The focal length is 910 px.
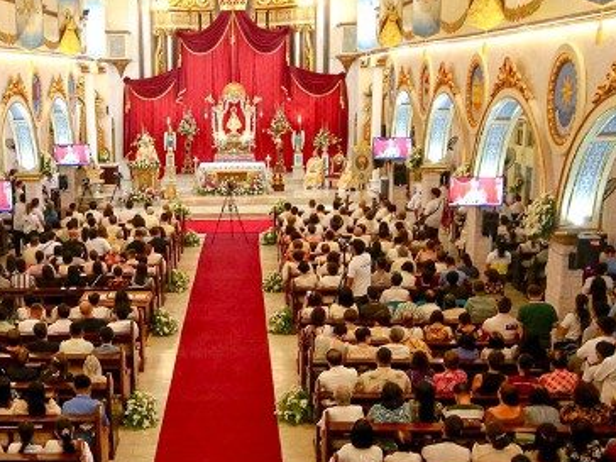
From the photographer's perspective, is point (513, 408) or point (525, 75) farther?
point (525, 75)

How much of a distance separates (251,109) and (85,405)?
82.7ft

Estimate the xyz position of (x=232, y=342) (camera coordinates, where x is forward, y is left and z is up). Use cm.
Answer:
(1385, 115, -171)

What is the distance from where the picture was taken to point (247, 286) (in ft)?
57.4

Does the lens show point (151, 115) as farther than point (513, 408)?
Yes

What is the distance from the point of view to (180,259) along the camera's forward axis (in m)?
19.9

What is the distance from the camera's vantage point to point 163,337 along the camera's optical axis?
46.0 ft

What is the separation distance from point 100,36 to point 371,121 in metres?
10.1

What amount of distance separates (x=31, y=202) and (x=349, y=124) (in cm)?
1570

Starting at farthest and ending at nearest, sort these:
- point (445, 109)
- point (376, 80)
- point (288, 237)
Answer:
1. point (376, 80)
2. point (445, 109)
3. point (288, 237)

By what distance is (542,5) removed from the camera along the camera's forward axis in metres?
14.0

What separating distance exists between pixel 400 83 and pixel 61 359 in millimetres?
16924

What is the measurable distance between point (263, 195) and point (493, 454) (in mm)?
21550

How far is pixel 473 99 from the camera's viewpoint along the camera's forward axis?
18.6m

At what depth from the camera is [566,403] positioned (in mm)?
9544

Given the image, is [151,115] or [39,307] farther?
[151,115]

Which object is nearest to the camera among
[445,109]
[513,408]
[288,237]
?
[513,408]

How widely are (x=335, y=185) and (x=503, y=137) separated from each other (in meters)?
13.0

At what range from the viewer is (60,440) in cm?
784

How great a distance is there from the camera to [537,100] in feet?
49.7

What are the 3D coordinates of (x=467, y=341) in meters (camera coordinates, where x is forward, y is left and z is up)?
(10.90, -1.86, -1.30)

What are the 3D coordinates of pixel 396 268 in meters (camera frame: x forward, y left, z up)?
(14.90, -1.41, -0.61)

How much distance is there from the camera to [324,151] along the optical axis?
3278 centimetres
